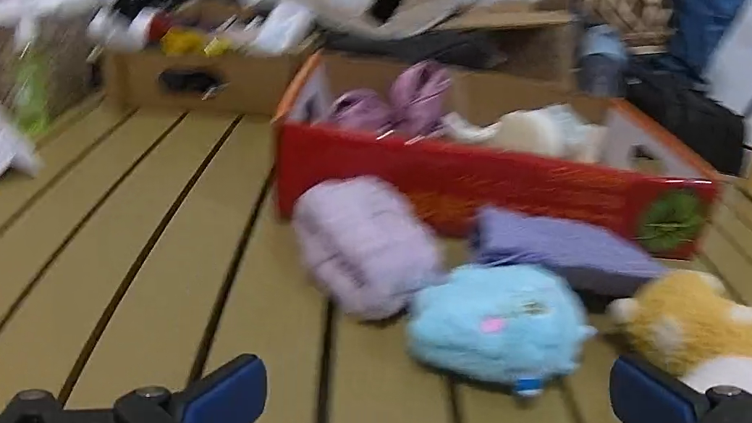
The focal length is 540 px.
- Does the blue plush come before or after the image centre in a left-to-right scan?
A) after
B) before
- A
- If a grasp were aimed at the exact centre of this view, on which side of the gripper would the blue plush be, right or left?
A) left
B) right
- B
